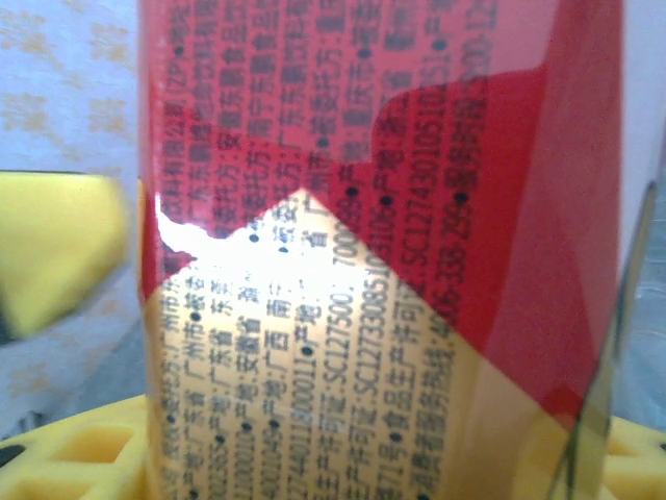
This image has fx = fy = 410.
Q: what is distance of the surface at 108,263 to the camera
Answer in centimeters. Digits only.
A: 12.8
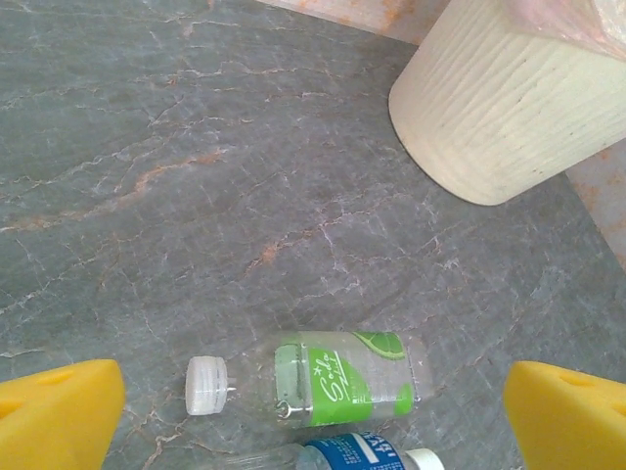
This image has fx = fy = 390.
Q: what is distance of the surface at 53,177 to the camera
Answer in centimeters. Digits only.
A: 27.0
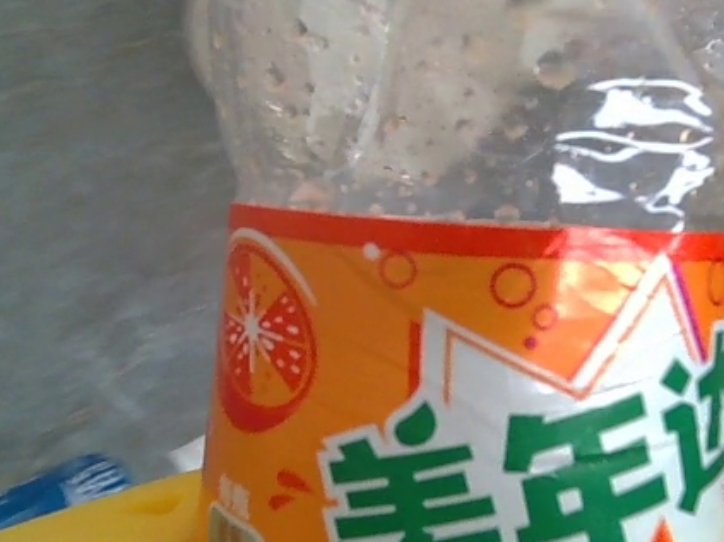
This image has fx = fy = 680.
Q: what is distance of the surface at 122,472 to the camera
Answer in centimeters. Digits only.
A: 24.6
